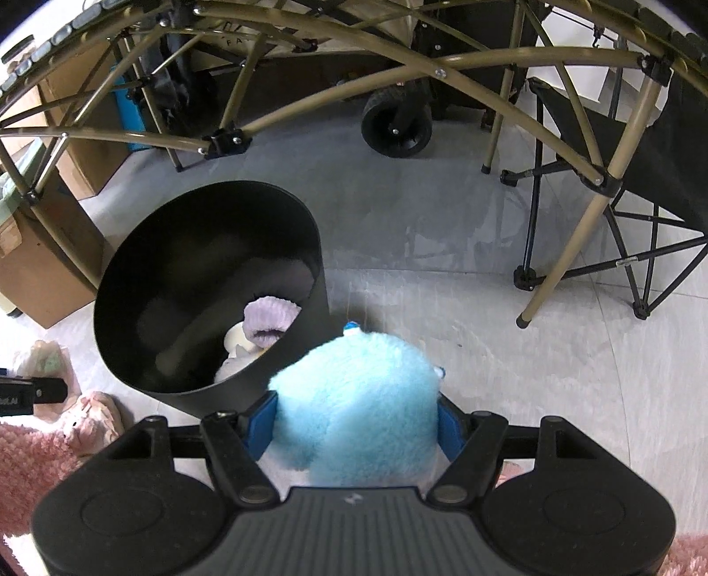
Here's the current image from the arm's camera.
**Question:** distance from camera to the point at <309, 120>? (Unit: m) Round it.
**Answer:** 0.85m

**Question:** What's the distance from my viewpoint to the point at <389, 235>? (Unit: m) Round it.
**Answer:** 0.61m

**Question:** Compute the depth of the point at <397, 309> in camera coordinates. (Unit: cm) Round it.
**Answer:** 53cm

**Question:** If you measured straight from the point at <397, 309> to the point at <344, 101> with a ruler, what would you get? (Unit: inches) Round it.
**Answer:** 32in

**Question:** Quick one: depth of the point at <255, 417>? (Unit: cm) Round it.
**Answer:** 10cm

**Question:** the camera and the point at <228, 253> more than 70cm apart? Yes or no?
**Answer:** no

